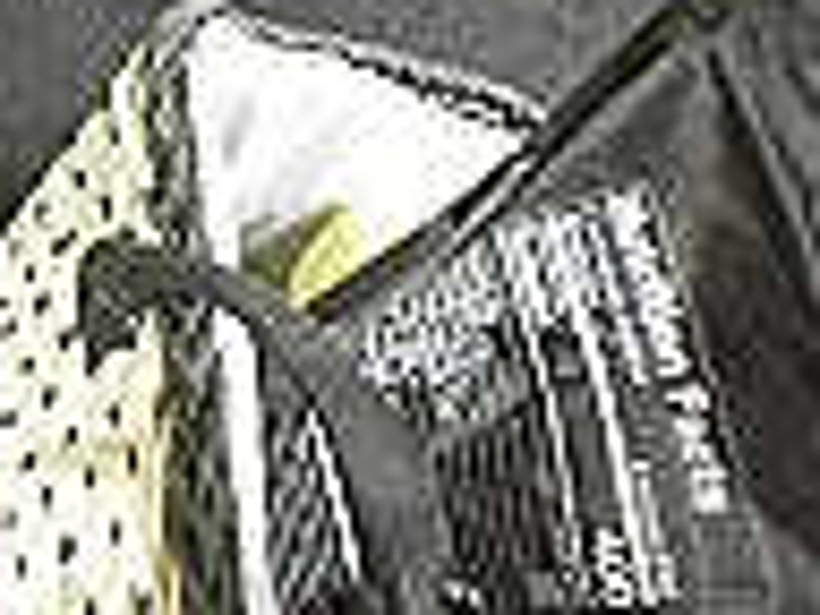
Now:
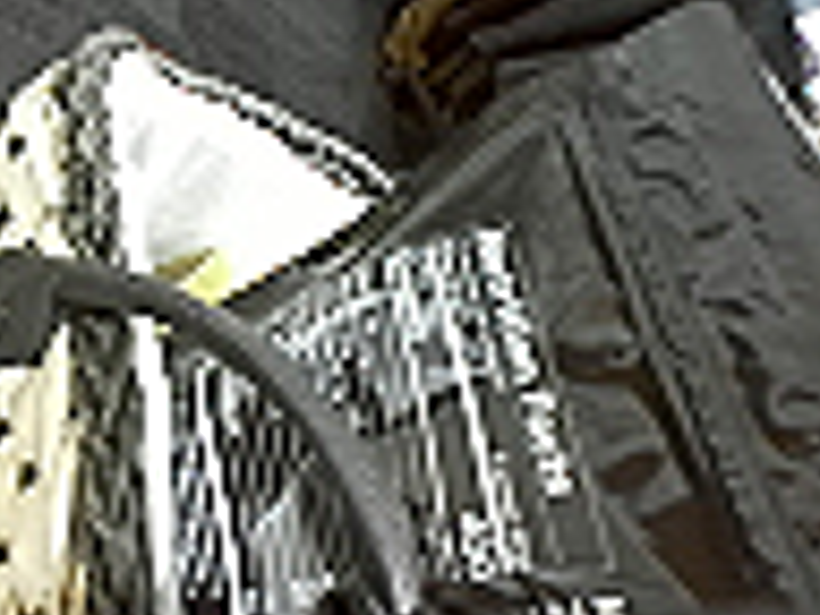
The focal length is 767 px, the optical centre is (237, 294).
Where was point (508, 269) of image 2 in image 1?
[649, 241]
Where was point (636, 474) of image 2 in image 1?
[811, 487]
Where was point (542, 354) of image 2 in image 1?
[694, 342]
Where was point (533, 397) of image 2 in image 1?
[682, 393]
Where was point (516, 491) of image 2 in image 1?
[660, 506]
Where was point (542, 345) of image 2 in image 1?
[694, 331]
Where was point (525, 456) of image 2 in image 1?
[672, 465]
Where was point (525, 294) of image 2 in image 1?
[671, 270]
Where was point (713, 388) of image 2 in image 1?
out of view
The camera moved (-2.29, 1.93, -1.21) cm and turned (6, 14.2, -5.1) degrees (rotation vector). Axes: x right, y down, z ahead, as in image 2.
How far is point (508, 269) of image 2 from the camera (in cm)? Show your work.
In image 1: (649, 241)
Lens distortion: small
Without the rotation = (649, 241) rotated by (-6, -14.2, 5.1) degrees = (428, 348)
Disparity in x = 428 - 508 = -80 px
Pixels from centre = 428 - 237 = 191 px
Depth = (focal length * move right - pixels from centre * move ahead) / disparity = (767 * (-2.29) - 191 * (-1.21)) / (-80) = (-1756.43 - (-231.11)) / (-80) = -1525.32 / (-80) = 19.1 cm
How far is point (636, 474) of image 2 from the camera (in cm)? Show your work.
In image 1: (811, 487)
Lens distortion: small
Without the rotation = (811, 487) rotated by (-6, -14.2, 5.1) degrees = (550, 581)
Disparity in y = 581 - 474 = 107 px
Pixels from centre = 581 - 294 = 287 px
Depth = (focal length * move down - pixels from centre * move ahead) / disparity = (767 * 1.93 - 287 * (-1.21)) / 107 = (1480.31 - (-347.27)) / 107 = 1827.58 / 107 = 17.1 cm
